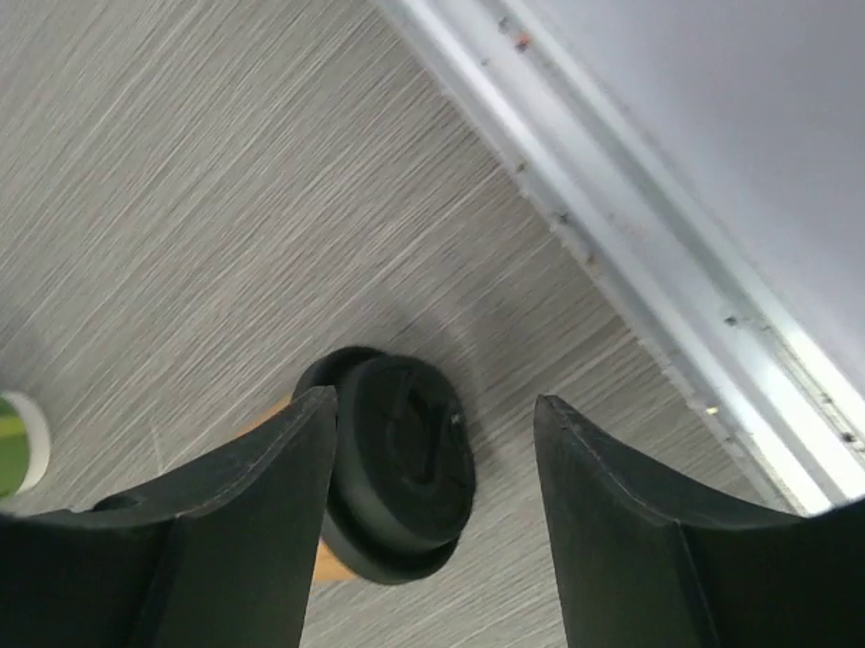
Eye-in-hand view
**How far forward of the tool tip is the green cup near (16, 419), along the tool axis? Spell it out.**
Eight centimetres.

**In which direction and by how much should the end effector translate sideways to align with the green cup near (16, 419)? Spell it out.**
Left twenty-four centimetres.

